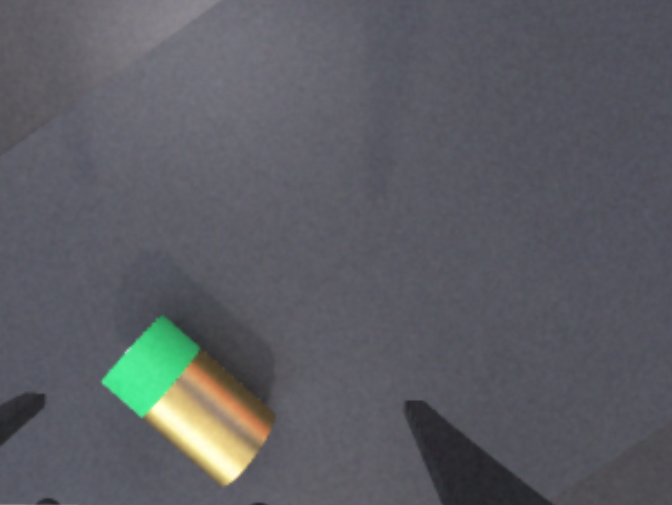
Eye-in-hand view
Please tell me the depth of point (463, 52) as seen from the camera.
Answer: I'd say 21.5 centimeters.
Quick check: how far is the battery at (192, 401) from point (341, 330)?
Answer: roughly 6.7 centimeters
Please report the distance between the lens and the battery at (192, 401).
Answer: 19.6 centimeters, roughly.
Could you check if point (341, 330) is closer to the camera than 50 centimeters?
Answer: yep
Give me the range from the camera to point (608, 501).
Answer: 24.8 centimeters or so.
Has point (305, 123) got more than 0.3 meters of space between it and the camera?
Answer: nope
